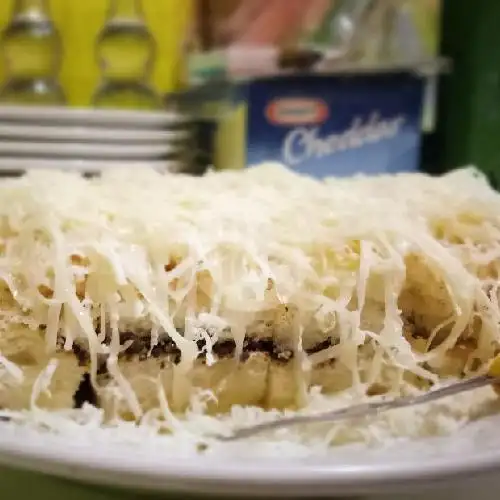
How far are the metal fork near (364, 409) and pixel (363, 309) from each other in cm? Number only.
4.4

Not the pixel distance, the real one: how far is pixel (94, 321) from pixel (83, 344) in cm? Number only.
0.9

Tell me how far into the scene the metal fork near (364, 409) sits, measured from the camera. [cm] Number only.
34.0

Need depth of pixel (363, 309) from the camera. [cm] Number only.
37.4

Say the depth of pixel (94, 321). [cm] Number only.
36.1

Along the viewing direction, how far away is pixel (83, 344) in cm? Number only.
36.3

